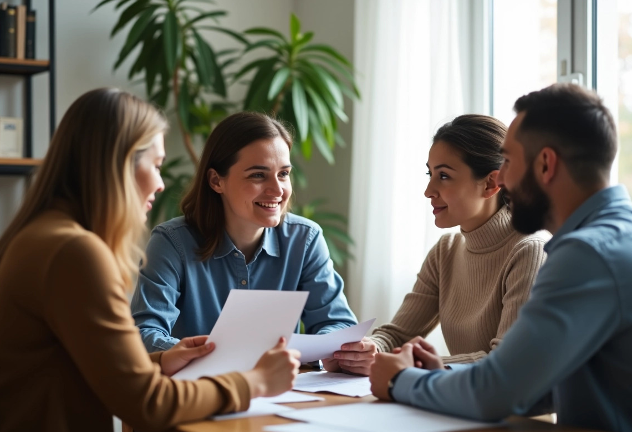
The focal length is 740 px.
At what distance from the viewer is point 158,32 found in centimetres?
388

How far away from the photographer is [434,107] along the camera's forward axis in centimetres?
352

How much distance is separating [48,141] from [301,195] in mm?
1529

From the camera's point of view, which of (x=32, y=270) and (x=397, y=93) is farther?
(x=397, y=93)

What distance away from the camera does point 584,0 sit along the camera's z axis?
9.77 ft

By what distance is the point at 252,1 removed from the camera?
4.47m

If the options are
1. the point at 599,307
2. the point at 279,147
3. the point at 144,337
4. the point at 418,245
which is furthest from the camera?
the point at 418,245

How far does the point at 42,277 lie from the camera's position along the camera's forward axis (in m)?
1.25

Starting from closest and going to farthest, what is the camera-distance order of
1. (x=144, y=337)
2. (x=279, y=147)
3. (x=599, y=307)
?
(x=599, y=307) < (x=144, y=337) < (x=279, y=147)

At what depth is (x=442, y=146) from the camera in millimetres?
2062

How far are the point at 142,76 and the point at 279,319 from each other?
117 inches

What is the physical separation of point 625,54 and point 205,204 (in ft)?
5.83

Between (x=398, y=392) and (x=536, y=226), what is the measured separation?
1.37 feet

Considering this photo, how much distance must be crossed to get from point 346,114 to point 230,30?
826 millimetres

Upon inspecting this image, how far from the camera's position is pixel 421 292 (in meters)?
2.23

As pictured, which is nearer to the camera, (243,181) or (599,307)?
(599,307)

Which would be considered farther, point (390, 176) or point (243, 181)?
point (390, 176)

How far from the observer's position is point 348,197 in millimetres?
4343

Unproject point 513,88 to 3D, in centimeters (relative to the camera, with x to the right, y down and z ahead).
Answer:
(90, -58, 336)

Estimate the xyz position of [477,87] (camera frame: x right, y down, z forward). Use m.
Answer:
(0.76, -0.60, 3.48)

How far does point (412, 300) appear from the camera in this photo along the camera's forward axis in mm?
2227

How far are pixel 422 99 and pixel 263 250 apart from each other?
170 centimetres

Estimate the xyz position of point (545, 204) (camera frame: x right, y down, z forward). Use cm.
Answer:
(43, -2, 140)
